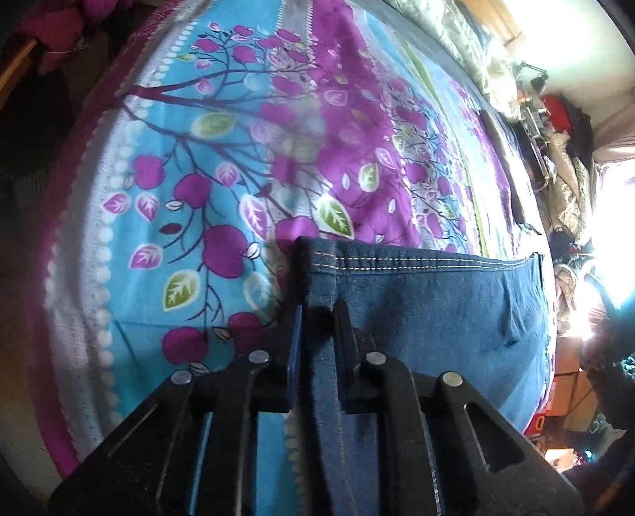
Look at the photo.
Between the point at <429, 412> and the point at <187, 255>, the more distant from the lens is the point at <187, 255>.
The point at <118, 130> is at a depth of 3.5 inches.
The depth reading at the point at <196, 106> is 4.5 inches.
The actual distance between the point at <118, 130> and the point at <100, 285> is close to 3.3 inches.
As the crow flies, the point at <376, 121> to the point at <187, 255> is 7.2 inches.
